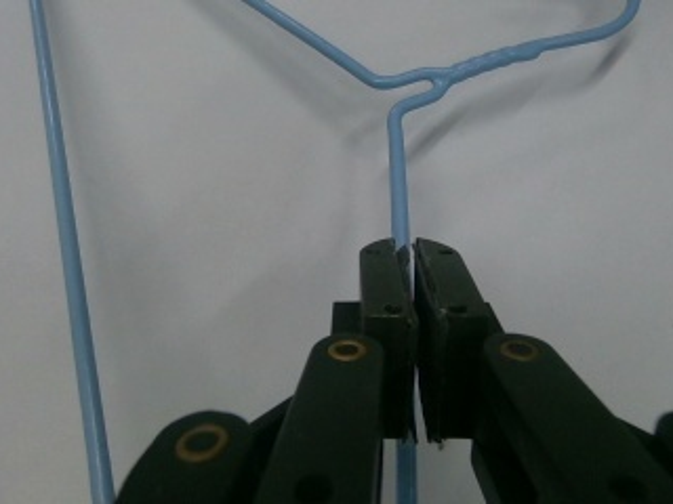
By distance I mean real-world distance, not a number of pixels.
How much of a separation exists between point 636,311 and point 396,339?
9.0cm

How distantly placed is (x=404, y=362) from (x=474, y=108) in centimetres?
10.9

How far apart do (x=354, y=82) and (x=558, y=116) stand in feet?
0.233

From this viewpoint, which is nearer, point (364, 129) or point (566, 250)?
point (566, 250)

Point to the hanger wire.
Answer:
(398, 179)

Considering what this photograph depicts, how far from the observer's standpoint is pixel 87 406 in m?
0.129

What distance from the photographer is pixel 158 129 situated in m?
0.161

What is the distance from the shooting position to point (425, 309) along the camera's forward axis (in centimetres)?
8.4

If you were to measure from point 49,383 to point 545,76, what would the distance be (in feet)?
0.608

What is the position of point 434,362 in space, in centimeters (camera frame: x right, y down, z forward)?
(1.7, 1.9, 7.7)

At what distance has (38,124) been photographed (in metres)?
0.166

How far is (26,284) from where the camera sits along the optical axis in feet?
0.473

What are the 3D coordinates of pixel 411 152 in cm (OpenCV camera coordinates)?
(2.5, -3.3, 15.0)

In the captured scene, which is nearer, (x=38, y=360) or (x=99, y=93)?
(x=38, y=360)

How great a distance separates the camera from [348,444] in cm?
5.2

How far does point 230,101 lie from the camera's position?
0.163 meters

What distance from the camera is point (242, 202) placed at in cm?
14.8

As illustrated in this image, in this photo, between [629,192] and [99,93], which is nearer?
[629,192]
